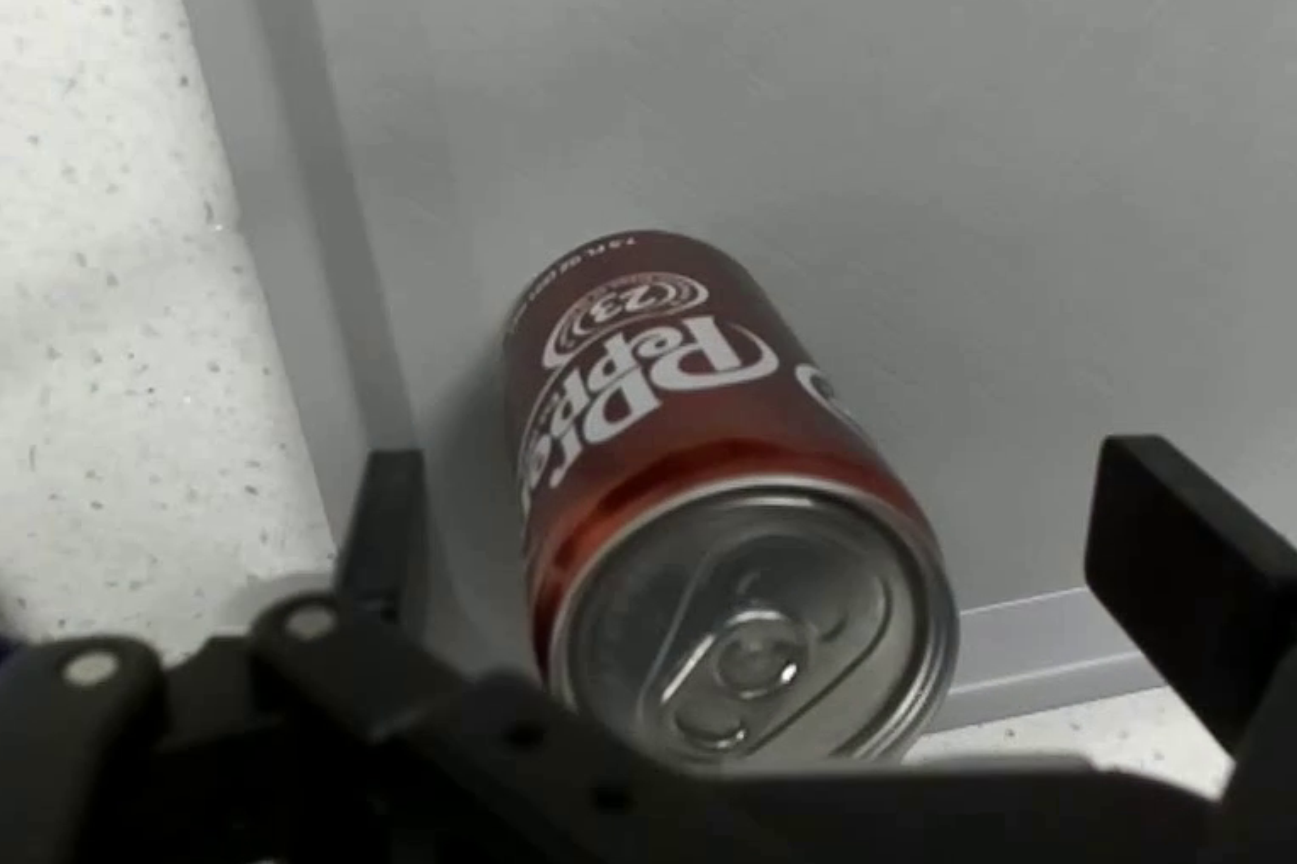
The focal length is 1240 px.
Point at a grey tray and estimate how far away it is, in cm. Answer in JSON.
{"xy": [1078, 46], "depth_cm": 24.1}
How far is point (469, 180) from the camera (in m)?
0.242
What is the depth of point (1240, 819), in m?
0.078
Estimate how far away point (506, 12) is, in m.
0.231
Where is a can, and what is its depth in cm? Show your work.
Pixel: (746, 623)
Endpoints: (523, 519), (899, 478)
Span in the image = √((899 - 523)² + (519 - 478)²) = 378 px
Real span ≈ 5.2 cm
Distance from the camera = focal length × real span / span in the image = 1240 × 5.2 / 378 = 17.1 cm
